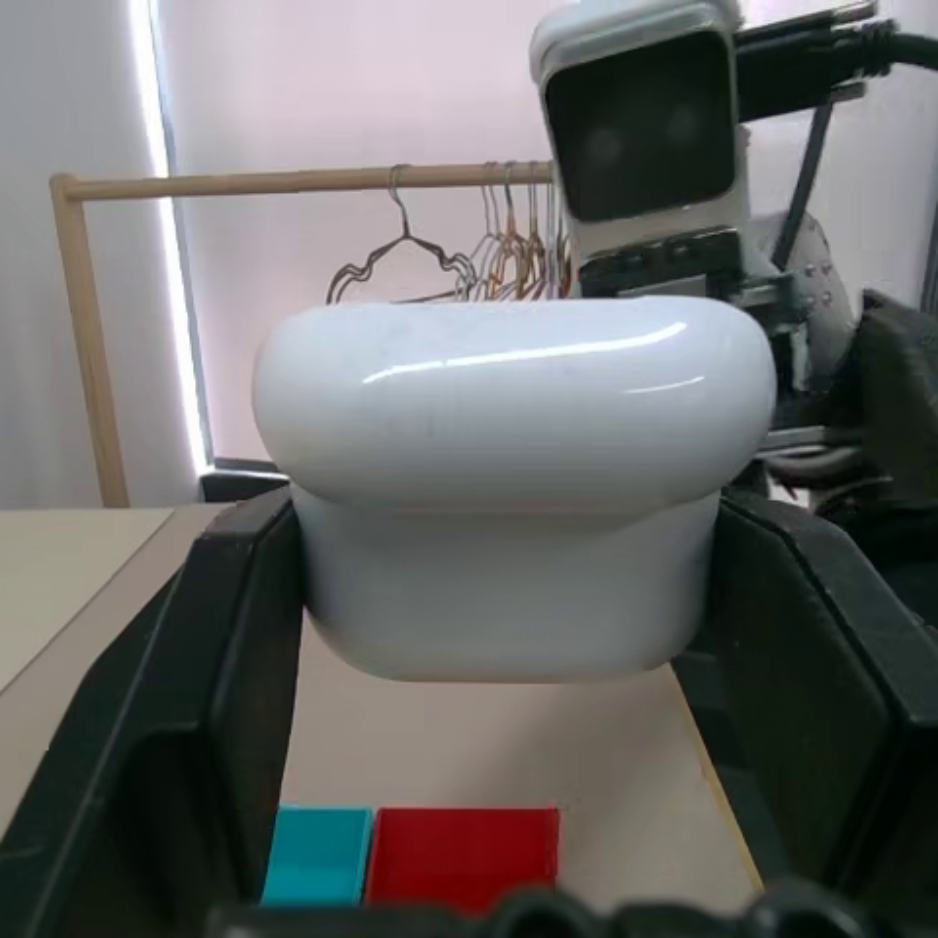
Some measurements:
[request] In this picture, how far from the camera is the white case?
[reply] Roughly 3.1 in.
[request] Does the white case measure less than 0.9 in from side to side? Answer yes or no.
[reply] No.
